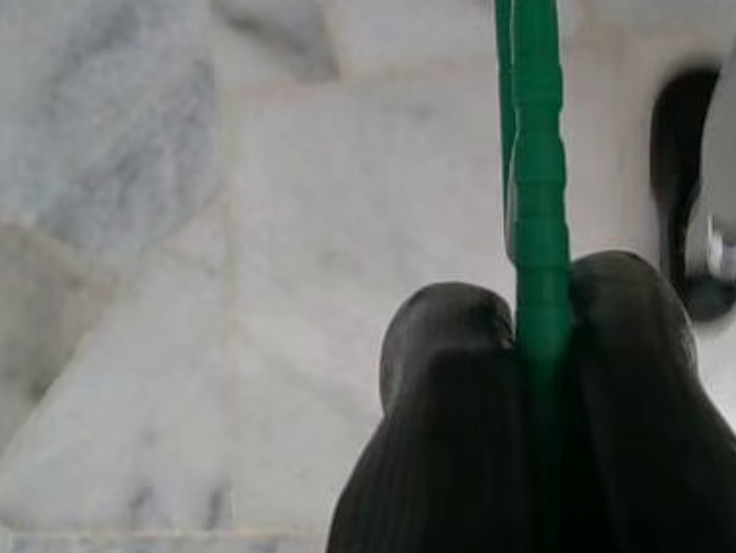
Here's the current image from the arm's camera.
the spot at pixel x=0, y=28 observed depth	0.69 metres
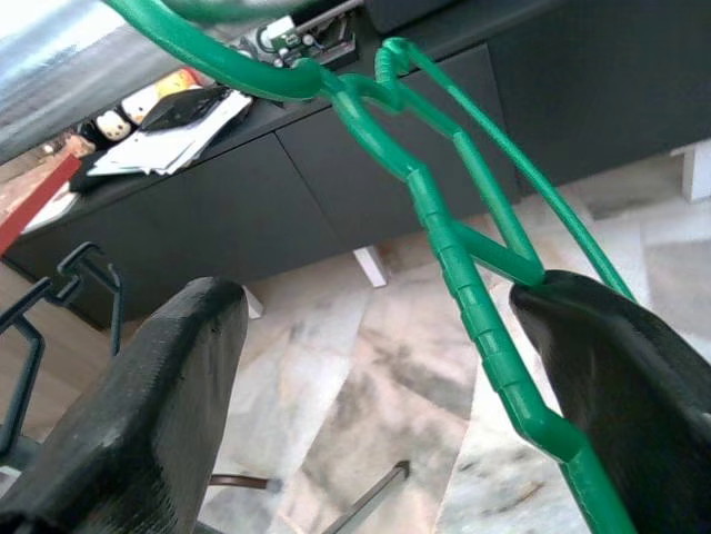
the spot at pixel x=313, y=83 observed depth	0.08 metres
